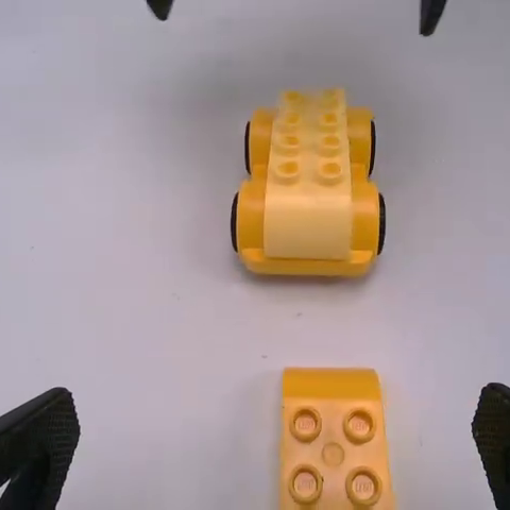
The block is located 36 millimeters from the end effector's fingertips.
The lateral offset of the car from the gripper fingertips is 12 millimeters to the right.
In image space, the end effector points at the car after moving up.
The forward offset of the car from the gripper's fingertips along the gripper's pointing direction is 73 millimeters.
